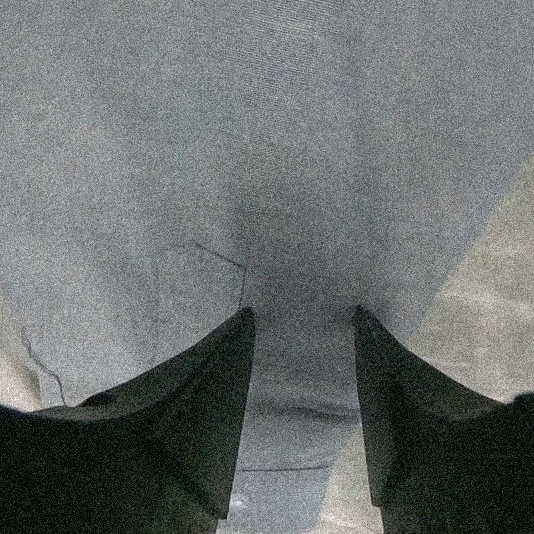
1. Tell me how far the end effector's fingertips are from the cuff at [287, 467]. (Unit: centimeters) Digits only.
8
